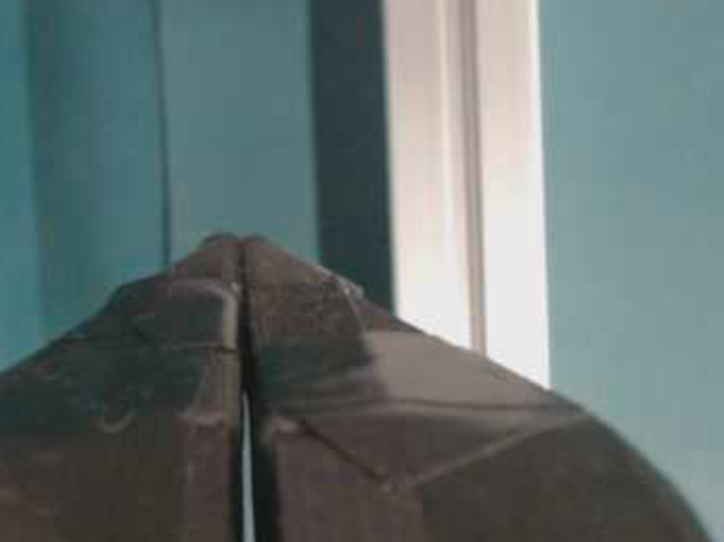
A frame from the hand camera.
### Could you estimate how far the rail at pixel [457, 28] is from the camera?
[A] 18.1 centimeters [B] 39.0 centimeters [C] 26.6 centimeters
C

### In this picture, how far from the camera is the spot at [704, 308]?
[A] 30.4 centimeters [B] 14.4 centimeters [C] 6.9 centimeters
A

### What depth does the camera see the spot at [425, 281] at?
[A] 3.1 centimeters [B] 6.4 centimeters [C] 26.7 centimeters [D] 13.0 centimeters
C

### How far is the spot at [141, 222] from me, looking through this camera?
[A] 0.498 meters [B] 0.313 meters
B

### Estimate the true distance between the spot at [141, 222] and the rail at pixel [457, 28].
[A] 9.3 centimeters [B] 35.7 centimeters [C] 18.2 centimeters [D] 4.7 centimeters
A

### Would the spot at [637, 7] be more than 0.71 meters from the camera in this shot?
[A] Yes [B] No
B

